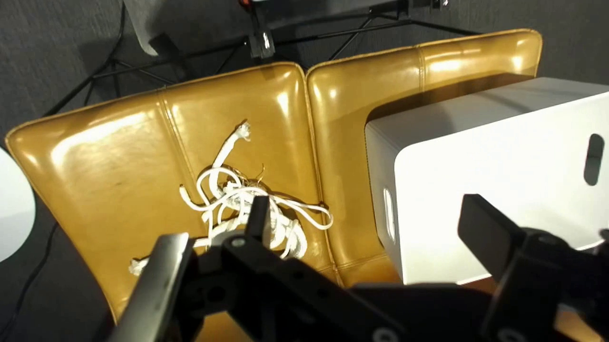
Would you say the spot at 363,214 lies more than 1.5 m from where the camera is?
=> No
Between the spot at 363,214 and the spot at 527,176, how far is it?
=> The direct distance between the spot at 527,176 and the spot at 363,214 works out to 0.356 m.
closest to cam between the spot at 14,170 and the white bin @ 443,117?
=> Between the spot at 14,170 and the white bin @ 443,117, the one closer to the camera is the white bin @ 443,117.
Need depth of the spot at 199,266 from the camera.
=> The spot at 199,266 is at a depth of 0.114 m.
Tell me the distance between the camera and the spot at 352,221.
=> The depth at the spot at 352,221 is 0.685 m.
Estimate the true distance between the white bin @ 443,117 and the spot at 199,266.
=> The segment joining the white bin @ 443,117 and the spot at 199,266 has a length of 0.535 m.
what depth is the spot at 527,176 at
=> The depth at the spot at 527,176 is 0.722 m.
